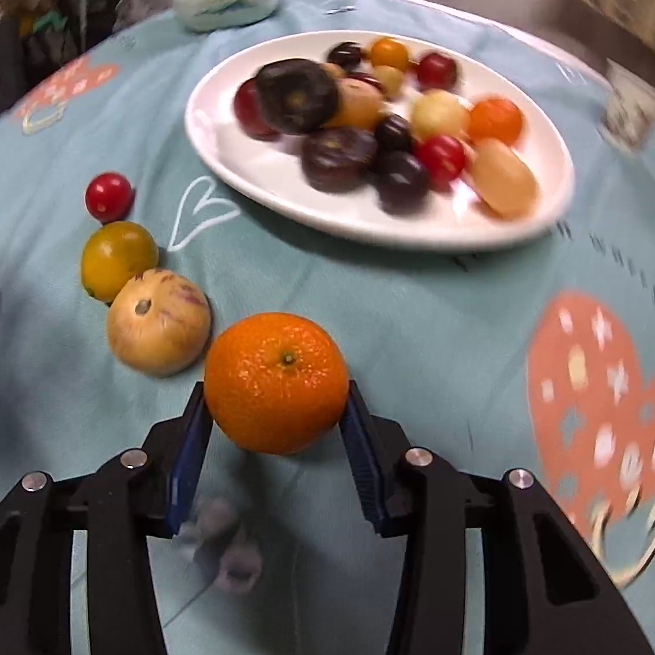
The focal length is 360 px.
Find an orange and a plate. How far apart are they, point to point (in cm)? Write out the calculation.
Orange: at (277, 378), depth ≈ 9.2 cm
Plate: at (264, 173), depth ≈ 19.0 cm
Offset in the image plane ≈ 9.2 cm
Depth offset = 19.0 - 9.2 = 9.8 cm
Straight-line distance = √(offset in the image plane² + depth offset²) = √(9.2² + 9.8²) = 13.4 cm
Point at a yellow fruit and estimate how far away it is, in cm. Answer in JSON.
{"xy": [120, 251], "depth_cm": 14.9}
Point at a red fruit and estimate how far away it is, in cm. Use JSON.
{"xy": [108, 196], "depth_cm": 18.2}
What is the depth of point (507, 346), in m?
0.137
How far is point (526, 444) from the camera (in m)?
0.116
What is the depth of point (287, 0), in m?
0.359
